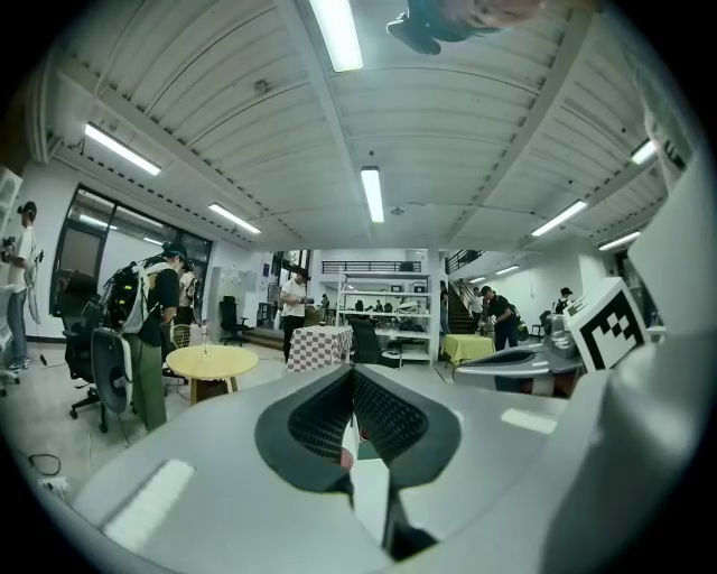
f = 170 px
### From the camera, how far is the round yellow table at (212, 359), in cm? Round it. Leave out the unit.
82

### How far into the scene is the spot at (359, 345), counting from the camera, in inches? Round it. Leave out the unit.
84

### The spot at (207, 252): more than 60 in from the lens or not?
Yes.

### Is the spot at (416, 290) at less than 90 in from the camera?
No.

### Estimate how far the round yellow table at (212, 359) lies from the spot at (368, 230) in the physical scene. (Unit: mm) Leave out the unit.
3240

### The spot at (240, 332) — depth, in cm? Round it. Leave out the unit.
397

